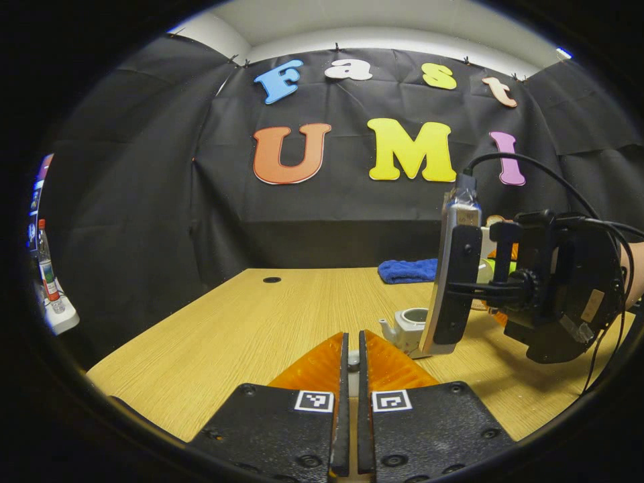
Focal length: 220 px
### Estimate depth: the spot at pixel (300, 188). Answer in millimetres. Leave out the unit.
725

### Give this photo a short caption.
Gripper over a wooden table, colorful letters behind

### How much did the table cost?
Can't tell from the photo.

### Using depth, how far is the blue cloth at (407, 270) from the teapot at (407, 327) in millimetres? Leave out the unit.
350

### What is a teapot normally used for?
Brewing and pouring tea

### Depth to the blue cloth at (407, 270), please. Answer in millimetres. Leave out the unit.
530

### Can you estimate how far the spot at pixel (412, 390) is from the spot at pixel (327, 270) in millimetres? Leave out the unit.
650

